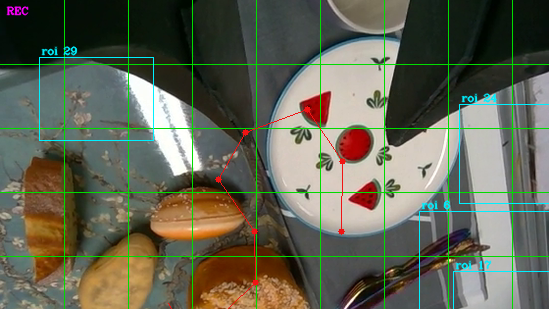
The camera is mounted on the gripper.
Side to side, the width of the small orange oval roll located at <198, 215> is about 1.8 inches.
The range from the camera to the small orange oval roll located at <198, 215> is 13.3 inches.
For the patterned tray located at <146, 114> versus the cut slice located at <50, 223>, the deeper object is the patterned tray.
